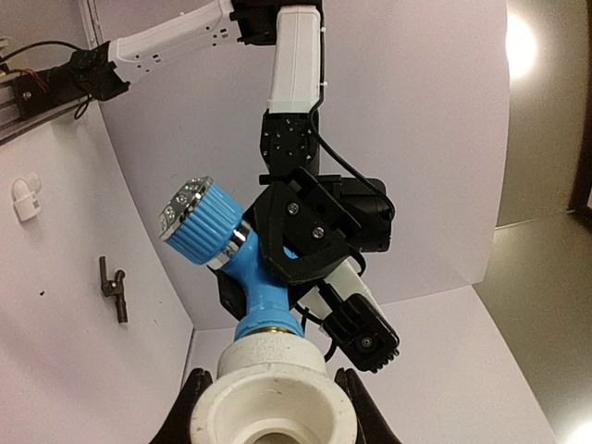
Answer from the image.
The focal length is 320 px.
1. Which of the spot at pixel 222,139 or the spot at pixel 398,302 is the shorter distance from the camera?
The spot at pixel 222,139
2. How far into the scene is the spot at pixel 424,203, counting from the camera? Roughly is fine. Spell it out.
Seven hundred seventy-seven millimetres
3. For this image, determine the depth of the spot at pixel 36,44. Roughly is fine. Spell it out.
Three hundred fifty-two millimetres
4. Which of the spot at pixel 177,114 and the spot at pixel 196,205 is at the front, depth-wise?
The spot at pixel 196,205
